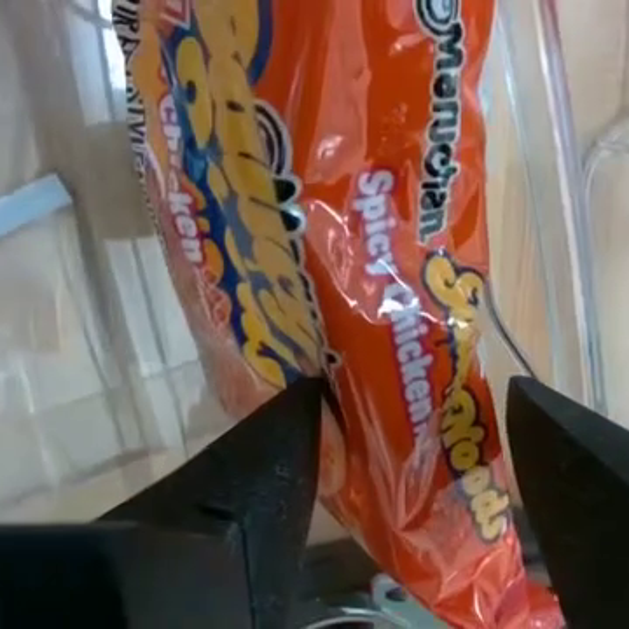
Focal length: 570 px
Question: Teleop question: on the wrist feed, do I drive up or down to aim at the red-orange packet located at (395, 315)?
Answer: up

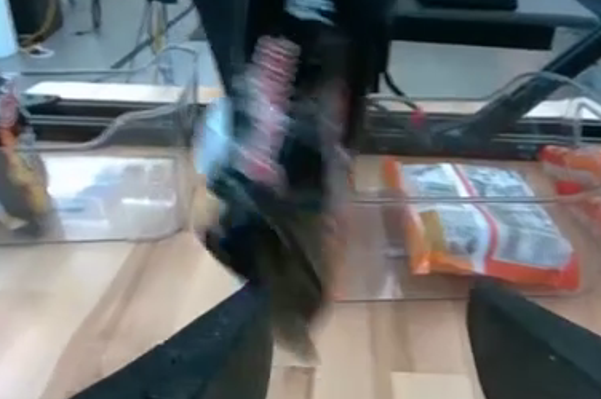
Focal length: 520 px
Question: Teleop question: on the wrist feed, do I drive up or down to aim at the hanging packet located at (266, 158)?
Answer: up

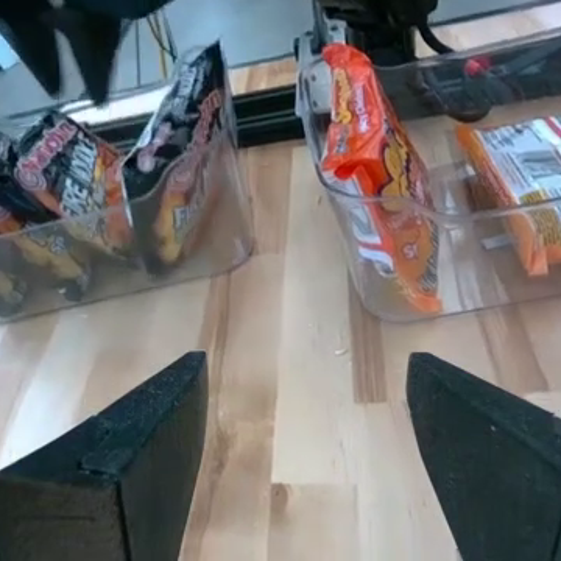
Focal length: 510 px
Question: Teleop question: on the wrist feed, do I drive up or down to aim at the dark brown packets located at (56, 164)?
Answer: up

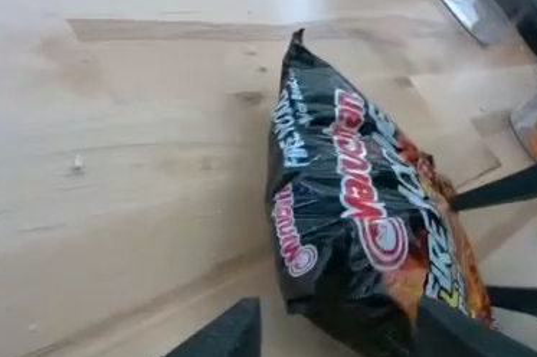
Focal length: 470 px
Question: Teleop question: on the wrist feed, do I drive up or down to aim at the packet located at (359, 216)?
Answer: up

